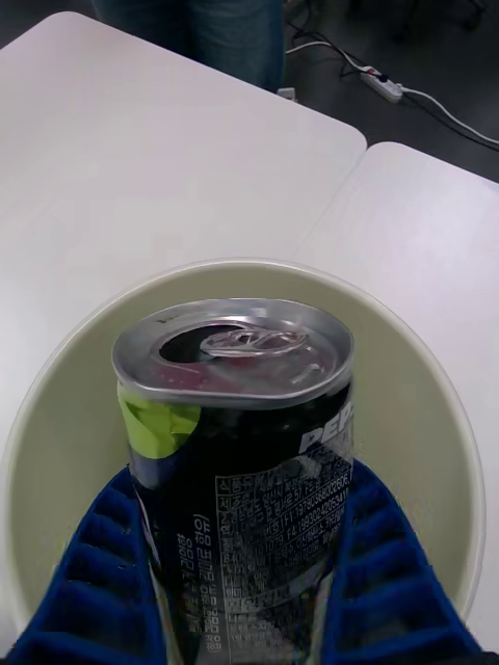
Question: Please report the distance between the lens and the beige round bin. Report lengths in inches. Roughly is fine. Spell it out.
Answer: eight inches

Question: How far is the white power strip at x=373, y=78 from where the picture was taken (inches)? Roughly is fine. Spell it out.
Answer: seventy-three inches

